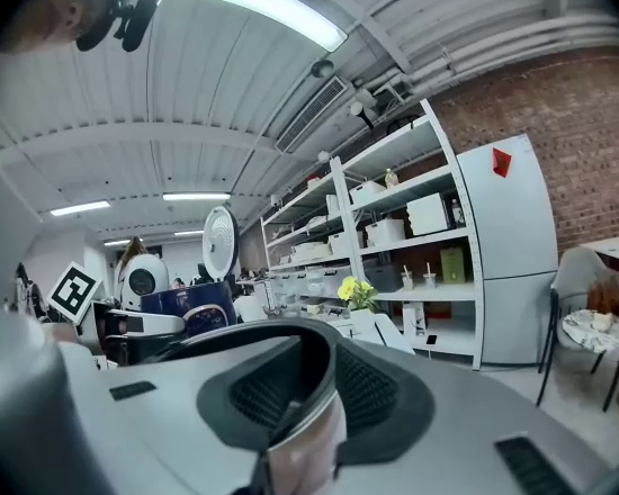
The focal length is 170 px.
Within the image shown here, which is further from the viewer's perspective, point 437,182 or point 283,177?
point 283,177

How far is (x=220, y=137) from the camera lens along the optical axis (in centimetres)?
180.4

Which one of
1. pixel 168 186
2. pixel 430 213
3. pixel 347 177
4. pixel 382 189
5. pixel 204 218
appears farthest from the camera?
pixel 204 218

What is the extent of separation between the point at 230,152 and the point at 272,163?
794 mm

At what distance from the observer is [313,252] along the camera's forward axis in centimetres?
192.2

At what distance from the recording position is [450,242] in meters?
1.316

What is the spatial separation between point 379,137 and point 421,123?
0.989m

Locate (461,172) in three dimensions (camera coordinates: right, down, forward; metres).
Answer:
(0.957, -0.491, 0.804)

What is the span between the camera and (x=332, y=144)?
214.2cm

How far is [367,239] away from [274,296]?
6.577 ft

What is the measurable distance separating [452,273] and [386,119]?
181.7 centimetres

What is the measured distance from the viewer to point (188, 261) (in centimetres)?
540.1

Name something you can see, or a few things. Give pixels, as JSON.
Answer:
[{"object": "pot wall", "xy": [297, 451]}]

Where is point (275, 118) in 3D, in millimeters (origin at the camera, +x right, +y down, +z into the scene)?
(-451, -1644, 1882)

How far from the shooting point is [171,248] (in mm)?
5083

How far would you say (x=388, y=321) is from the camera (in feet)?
1.452

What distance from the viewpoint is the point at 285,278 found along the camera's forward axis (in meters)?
2.333

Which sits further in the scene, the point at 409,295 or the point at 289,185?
the point at 289,185
